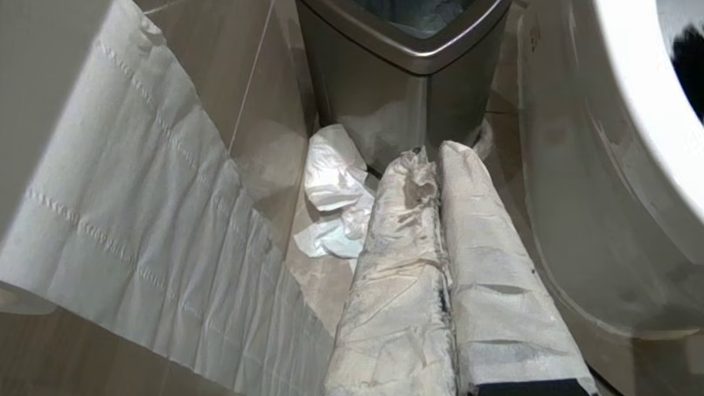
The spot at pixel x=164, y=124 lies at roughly 23.0 centimeters from the camera.
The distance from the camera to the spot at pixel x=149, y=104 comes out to 21.9 centimeters.
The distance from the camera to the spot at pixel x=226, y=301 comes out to 31.7 centimeters.
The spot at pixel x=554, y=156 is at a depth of 80.2 centimeters.
